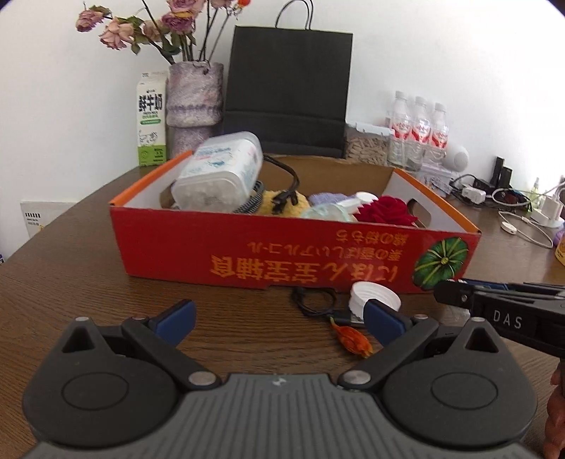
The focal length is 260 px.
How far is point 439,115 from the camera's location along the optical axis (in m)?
0.55

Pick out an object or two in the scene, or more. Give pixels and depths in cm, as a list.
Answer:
- small orange dried flower [353, 341]: 16.1 cm
- white bottle cap [358, 299]: 18.3 cm

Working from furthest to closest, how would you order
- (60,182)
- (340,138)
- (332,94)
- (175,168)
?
(60,182) > (340,138) > (332,94) > (175,168)

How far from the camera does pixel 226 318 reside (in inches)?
7.35

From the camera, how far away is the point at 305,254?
195 mm

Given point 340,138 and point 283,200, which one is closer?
point 283,200

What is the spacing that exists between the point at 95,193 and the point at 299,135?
419 millimetres

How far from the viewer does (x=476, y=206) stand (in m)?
0.51

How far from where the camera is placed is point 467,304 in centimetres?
14.7

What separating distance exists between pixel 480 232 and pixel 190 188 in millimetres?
260

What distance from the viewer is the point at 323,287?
214 mm

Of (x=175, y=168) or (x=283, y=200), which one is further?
(x=175, y=168)

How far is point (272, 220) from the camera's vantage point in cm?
18.0

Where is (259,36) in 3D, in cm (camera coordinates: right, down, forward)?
(-4.3, -41.3, 43.1)

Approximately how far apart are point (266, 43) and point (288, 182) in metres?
0.32

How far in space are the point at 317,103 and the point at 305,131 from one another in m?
0.07

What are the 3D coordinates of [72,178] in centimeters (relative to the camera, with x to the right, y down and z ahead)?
(-70.2, -19.4, 67.1)

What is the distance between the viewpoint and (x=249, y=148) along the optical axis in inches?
8.93
